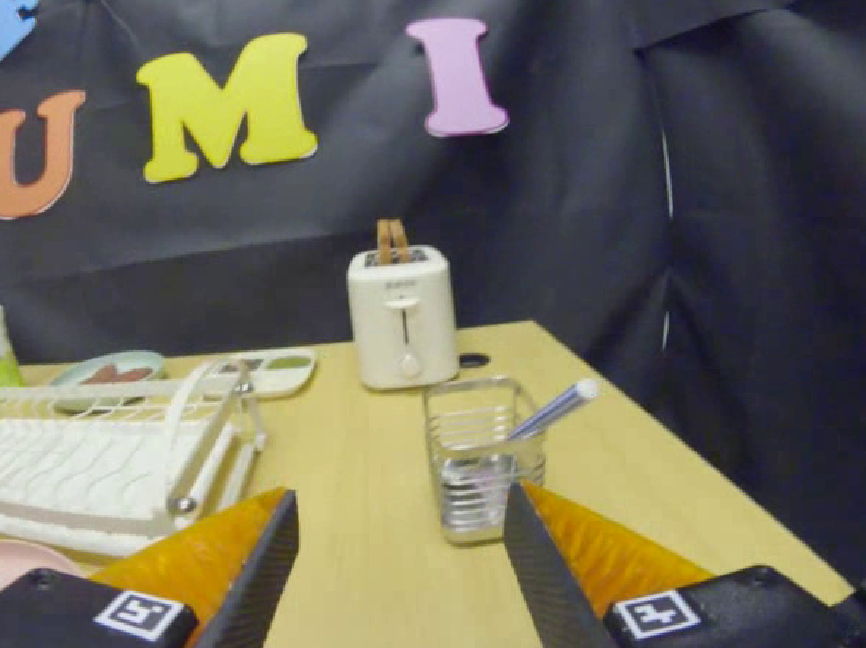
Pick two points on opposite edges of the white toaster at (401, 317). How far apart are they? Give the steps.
Real span ≈ 11.8 cm
Opposite edges: (352, 324), (454, 311)
Span in the image = √((454 - 352)² + (324 - 311)²) = 103 px
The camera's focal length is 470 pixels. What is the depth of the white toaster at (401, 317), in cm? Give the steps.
Distance from the camera = focal length · real span / span in the image = 470 · 11.8 / 103 = 53.8 cm
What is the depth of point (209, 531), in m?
0.108
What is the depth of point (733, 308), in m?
0.721
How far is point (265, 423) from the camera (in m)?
0.511
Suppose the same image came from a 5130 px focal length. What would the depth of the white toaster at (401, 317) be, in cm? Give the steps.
Distance from the camera = focal length · real span / span in the image = 5130 · 11.8 / 103 = 587.7 cm
